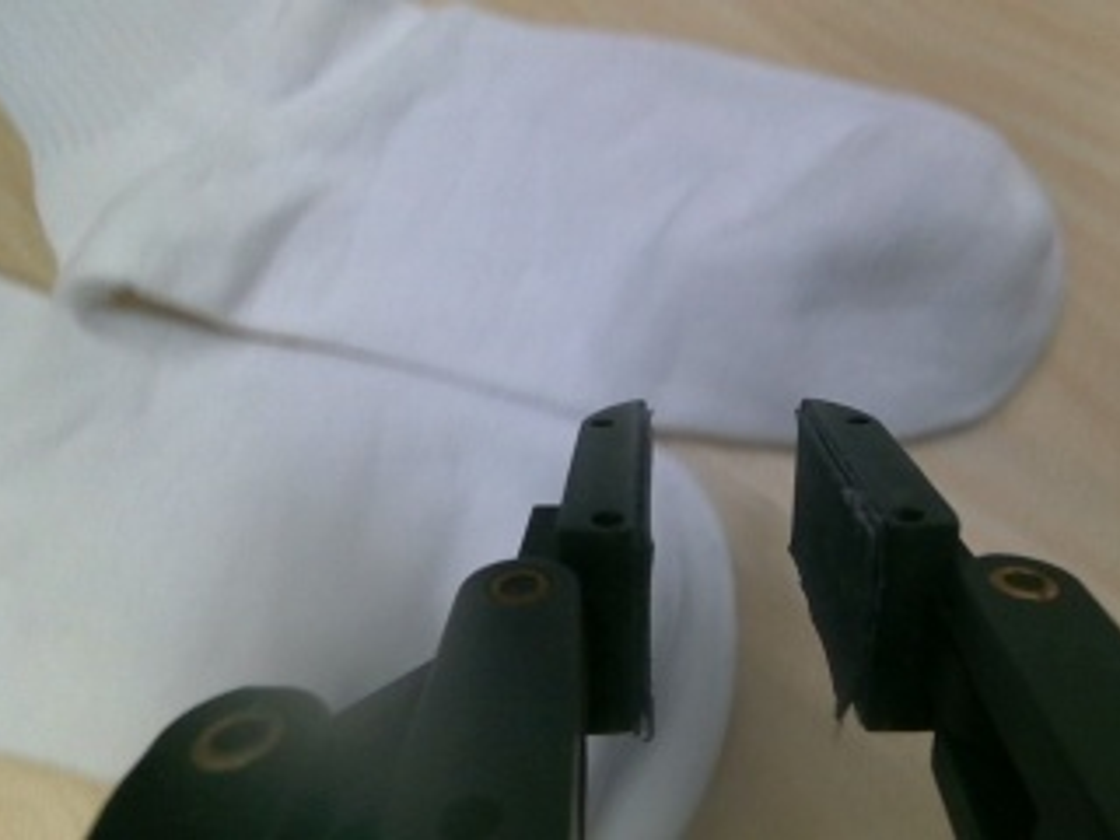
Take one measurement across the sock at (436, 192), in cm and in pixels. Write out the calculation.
Actual size ≈ 22.1 cm
Opposite edges: (21, 117), (1054, 305)
Size in pixels = sqrt((1054 - 21)^2 + (305 - 117)^2) = 1050 px
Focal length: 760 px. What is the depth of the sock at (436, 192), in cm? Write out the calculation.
Depth = focal length * actual size / size in pixels = 760 * 22.1 / 1050 = 16.0 cm
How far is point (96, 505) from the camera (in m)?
0.143
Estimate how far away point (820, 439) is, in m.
0.093
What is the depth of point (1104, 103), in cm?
15.3
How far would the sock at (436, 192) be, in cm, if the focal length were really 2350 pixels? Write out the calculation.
Depth = focal length * actual size / size in pixels = 2350 * 22.1 / 1050 = 49.5 cm
